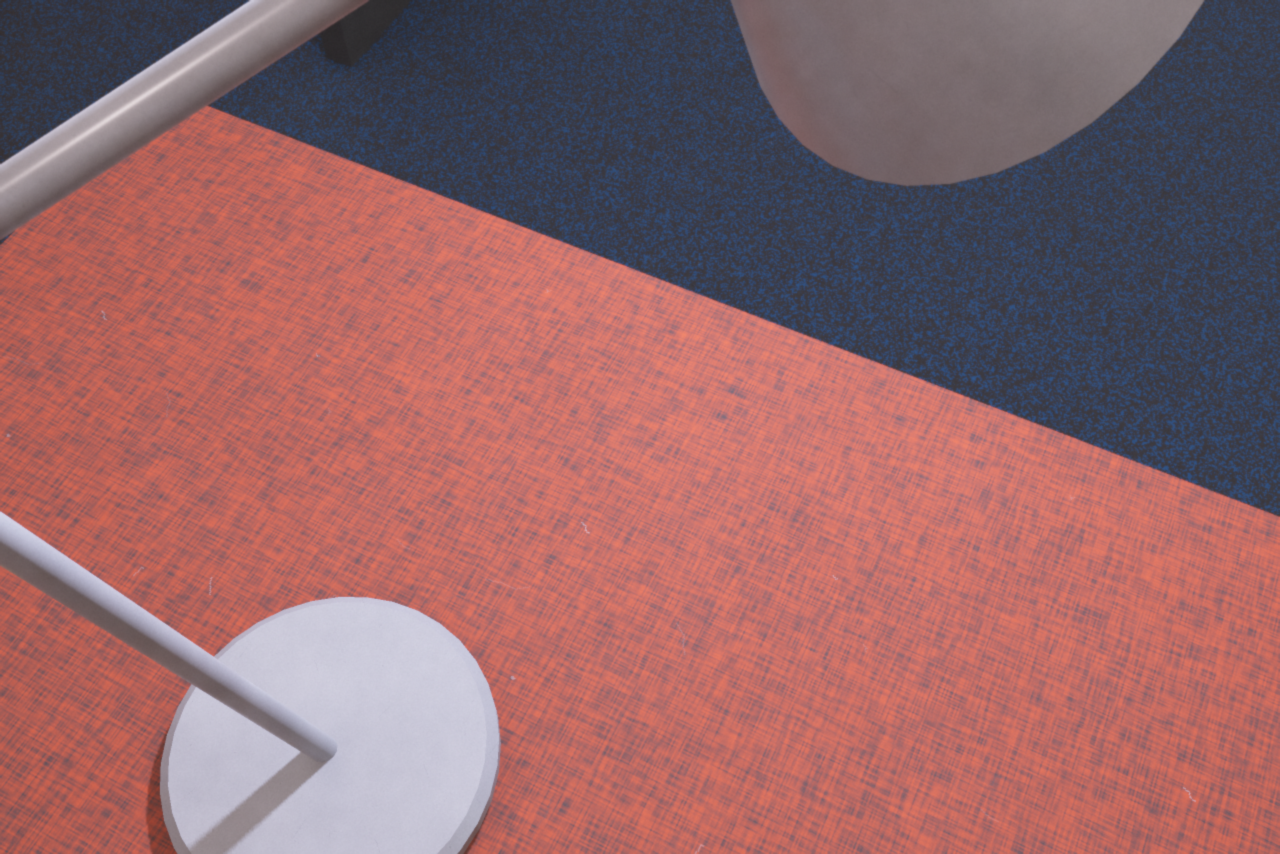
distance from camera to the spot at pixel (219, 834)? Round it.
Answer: 53 centimeters
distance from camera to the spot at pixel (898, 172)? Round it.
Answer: 31 centimeters
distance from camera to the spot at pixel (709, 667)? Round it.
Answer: 59 centimeters
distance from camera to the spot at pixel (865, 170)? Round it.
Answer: 32 centimeters
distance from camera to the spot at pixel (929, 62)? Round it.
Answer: 28 centimeters
